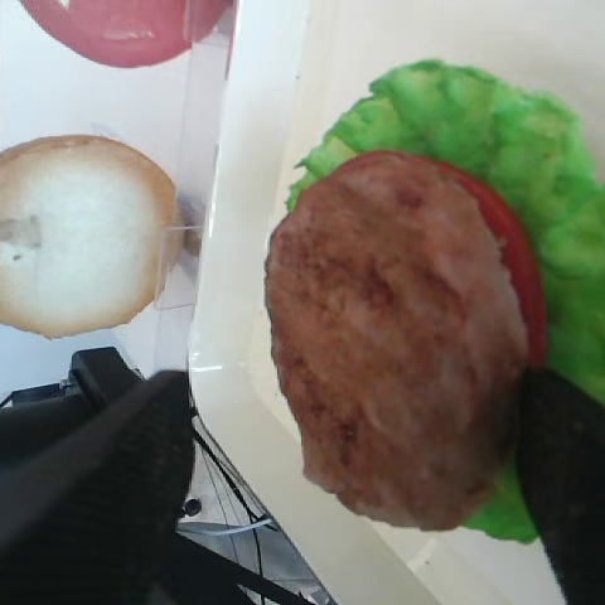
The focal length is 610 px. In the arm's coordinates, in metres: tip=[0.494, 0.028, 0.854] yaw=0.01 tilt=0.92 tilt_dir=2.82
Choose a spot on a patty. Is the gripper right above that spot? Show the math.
Patty: at (392, 366)
Spot straight below the gripper: (379, 402)
Error right in the picture ≈ 0.002 m
Error up in the picture ≈ 0.008 m
Picture right, in the arm's axes = (cos(yaw), sin(yaw)) = (cos(0.01), sin(0.01)) = (1.000, 0.010)
Picture up, in the arm's axes = (-sin(yaw), cos(yaw)) = (-0.010, 1.000)
Move = error right · picture right + error up · picture up = 0.002 · (1.000, 0.010) + 0.008 · (-0.010, 1.000) = (0.002, 0.008) m
New position = tip + move = (0.494, 0.028) + (0.002, 0.008) = (0.496, 0.036) m
Length of the move = √(0.002² + 0.008²) = 0.008 m
Lined up (within 0.02 m)? 0.008 < 0.02, so yes
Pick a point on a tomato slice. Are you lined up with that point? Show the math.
Tomato slice: at (518, 257)
Spot straight below the gripper: (379, 402)
Error right in the picture ≈ 0.011 m
Error up in the picture ≈ 0.030 m
Picture right, in the arm's axes = (cos(yaw), sin(yaw)) = (cos(0.01), sin(0.01)) = (1.000, 0.010)
Picture up, in the arm's axes = (-sin(yaw), cos(yaw)) = (-0.010, 1.000)
Move = error right · picture right + error up · picture up = 0.011 · (1.000, 0.010) + 0.030 · (-0.010, 1.000) = (0.011, 0.030) m
New position = tip + move = (0.494, 0.028) + (0.011, 0.030) = (0.505, 0.058) m
Length of the move = √(0.011² + 0.030²) = 0.032 m
Lined up (within 0.02 m)? 0.032 ≥ 0.02, so no
